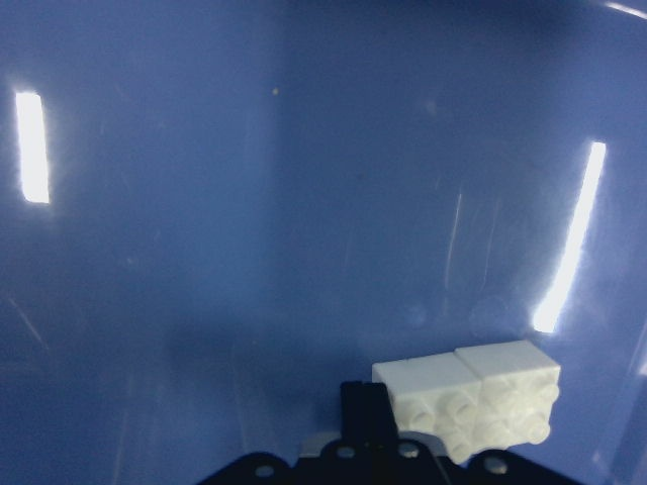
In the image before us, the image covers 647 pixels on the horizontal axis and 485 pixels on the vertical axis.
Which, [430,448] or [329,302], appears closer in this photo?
[430,448]

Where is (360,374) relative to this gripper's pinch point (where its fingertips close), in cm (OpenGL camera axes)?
(0.0, 1.2, -0.5)

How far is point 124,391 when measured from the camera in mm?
142

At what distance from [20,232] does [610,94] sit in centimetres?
18.5

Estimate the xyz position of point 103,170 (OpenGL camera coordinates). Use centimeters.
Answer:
(-5.8, 1.9, -12.2)

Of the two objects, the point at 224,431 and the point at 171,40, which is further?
the point at 224,431

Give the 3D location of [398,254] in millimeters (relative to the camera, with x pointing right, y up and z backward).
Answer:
(24, -3, -154)

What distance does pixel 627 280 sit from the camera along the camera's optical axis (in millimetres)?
188

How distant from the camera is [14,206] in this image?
0.389 ft

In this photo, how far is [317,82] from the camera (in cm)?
13.0

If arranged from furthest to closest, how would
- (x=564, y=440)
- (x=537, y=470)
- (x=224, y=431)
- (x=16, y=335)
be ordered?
(x=564, y=440)
(x=224, y=431)
(x=16, y=335)
(x=537, y=470)

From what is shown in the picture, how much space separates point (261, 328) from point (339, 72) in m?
0.081

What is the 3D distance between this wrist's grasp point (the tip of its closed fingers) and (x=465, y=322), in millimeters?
49

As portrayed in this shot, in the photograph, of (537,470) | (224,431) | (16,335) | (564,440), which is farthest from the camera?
(564,440)

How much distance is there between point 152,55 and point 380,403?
114mm

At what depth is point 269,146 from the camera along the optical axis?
0.432ft

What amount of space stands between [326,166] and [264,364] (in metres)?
0.067

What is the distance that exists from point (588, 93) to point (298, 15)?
0.101 metres

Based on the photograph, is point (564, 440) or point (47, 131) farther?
point (564, 440)

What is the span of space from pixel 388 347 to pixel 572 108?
0.333 ft

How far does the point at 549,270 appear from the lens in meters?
0.175

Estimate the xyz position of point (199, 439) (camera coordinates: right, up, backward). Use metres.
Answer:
(-0.042, -0.064, -0.155)

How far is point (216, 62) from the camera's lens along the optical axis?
12.1 cm

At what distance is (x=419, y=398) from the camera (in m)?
0.149

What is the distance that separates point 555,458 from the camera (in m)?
0.211

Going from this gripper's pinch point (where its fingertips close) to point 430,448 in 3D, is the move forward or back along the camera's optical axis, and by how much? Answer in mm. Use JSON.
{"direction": "back", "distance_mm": 37}

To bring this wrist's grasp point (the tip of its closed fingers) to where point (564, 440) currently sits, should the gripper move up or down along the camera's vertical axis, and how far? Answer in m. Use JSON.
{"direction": "down", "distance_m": 0.030}
